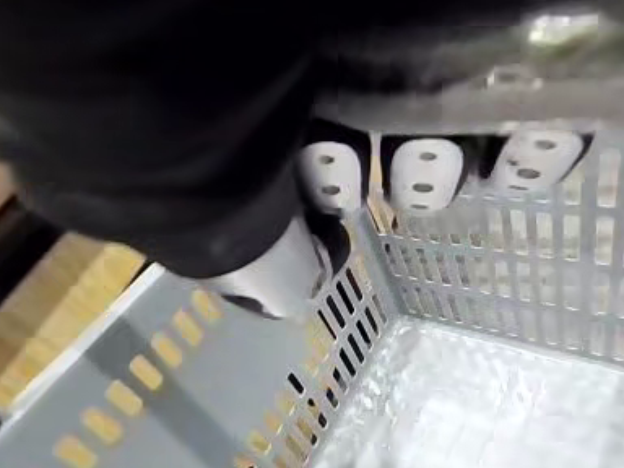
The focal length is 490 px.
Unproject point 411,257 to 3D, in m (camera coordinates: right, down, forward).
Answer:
(0.072, 0.017, 0.348)

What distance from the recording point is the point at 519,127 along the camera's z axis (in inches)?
2.85

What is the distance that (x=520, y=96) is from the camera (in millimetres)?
67

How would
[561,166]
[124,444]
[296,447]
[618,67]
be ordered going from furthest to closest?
1. [296,447]
2. [124,444]
3. [561,166]
4. [618,67]

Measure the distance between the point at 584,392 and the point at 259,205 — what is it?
31.4 cm

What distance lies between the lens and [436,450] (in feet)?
1.027

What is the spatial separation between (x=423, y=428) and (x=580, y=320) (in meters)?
0.124

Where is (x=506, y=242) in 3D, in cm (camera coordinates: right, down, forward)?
(11.9, 0.5, 29.4)

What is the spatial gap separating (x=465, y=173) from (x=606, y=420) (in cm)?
27.5

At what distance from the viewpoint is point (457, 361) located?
0.353 metres

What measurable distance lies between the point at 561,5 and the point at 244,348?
0.243 meters

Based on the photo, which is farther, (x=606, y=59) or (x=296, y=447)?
(x=296, y=447)

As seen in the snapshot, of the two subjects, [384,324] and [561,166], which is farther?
[384,324]

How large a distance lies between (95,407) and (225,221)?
175mm

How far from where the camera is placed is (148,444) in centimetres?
23.6

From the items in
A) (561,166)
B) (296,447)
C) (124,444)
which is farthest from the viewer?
(296,447)

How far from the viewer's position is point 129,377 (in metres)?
0.224

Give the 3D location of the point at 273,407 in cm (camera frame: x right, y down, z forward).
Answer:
(-2.3, 10.7, 30.5)

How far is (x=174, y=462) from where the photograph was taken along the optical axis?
0.249 m

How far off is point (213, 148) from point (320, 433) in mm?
314

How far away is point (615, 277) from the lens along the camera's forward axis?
272 mm

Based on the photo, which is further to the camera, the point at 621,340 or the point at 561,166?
the point at 621,340

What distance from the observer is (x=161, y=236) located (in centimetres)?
7.7
